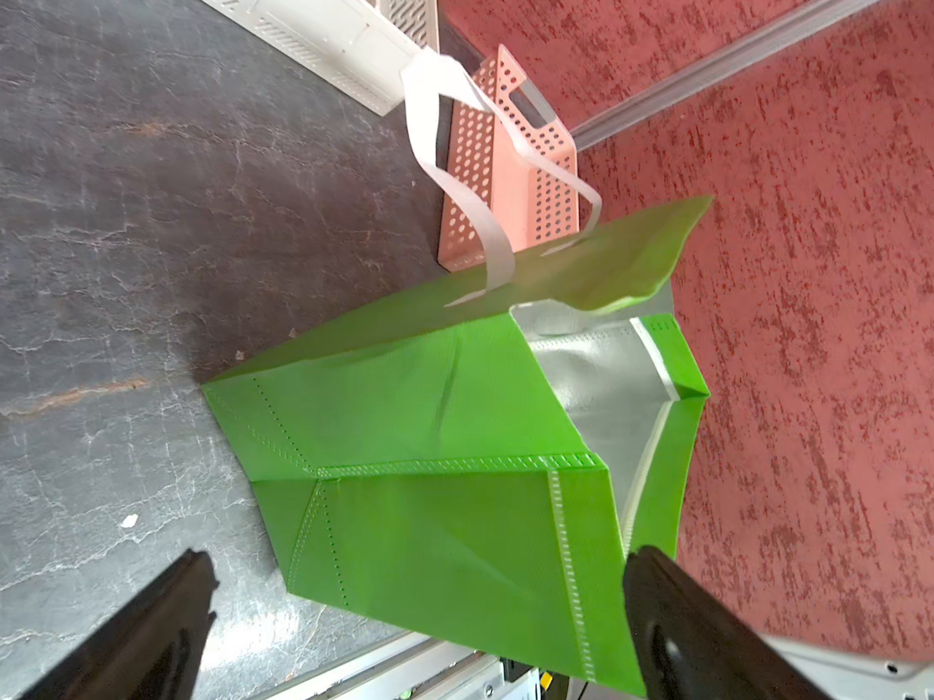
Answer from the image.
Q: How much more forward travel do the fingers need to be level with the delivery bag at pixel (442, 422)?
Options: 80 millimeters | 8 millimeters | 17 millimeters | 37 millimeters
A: 80 millimeters
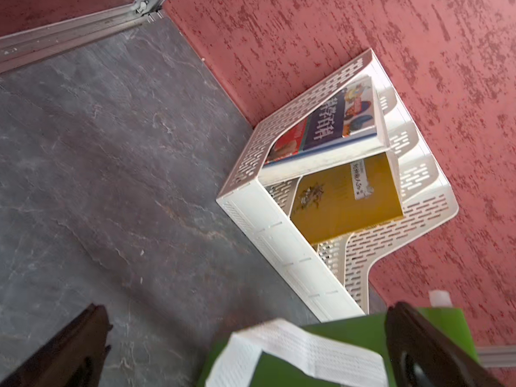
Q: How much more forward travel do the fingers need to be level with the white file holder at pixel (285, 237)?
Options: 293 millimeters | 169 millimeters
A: 293 millimeters
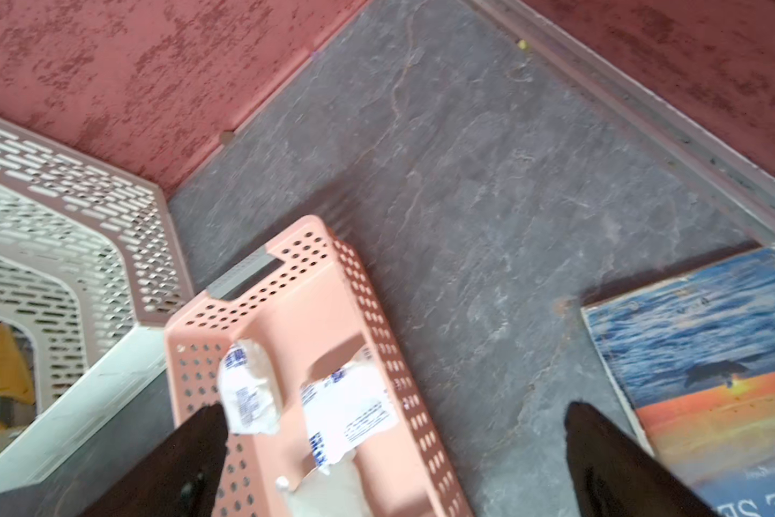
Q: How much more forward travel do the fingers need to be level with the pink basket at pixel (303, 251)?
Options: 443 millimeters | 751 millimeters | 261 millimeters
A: 261 millimeters
